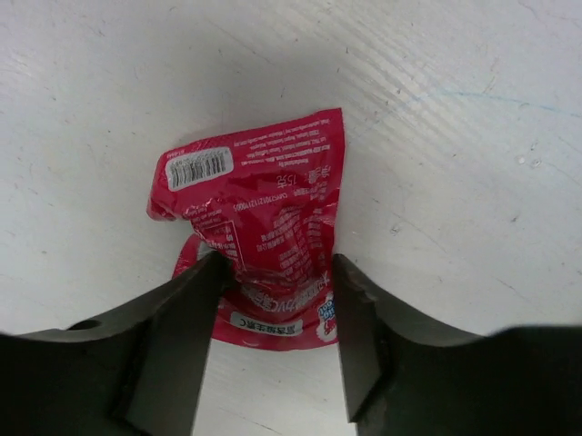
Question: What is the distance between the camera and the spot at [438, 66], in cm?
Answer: 12 cm

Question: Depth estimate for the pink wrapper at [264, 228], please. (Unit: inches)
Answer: 5 in

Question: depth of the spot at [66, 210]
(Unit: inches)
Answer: 6 in

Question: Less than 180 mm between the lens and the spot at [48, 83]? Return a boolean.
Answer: true

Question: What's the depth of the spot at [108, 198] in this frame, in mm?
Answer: 143 mm

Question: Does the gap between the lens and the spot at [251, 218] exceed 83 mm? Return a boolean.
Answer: true

